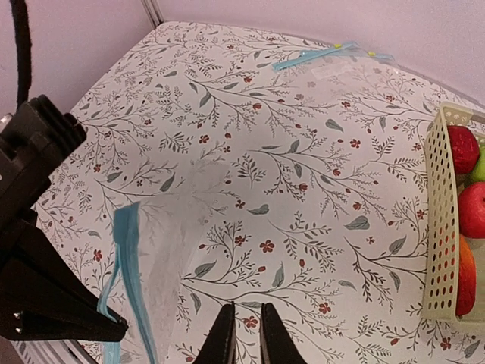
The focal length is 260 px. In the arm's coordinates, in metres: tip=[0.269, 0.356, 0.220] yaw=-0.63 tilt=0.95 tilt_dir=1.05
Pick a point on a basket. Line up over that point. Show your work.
Basket: pixel (443, 246)
Where the gripper would land: (275, 310)
Offset right in the image ≈ 0.202 m
Offset up in the image ≈ 0.040 m
Image right, in the arm's axes = (cos(yaw), sin(yaw)) = (cos(-0.63), sin(-0.63)) = (0.808, -0.589)
Image up, in the arm's axes = (-sin(yaw), cos(yaw)) = (0.589, 0.808)
Move = offset right × image right + offset up × image up = 0.202 × (0.808, -0.589) + 0.040 × (0.589, 0.808) = (0.187, -0.087) m
New position = tip + move = (0.269, 0.356) + (0.187, -0.087) = (0.456, 0.269) m
Length of the move = √(0.187² + (-0.087)²) = 0.206 m
Already lined up (within 0.02 m)? 0.206 ≥ 0.02, so no
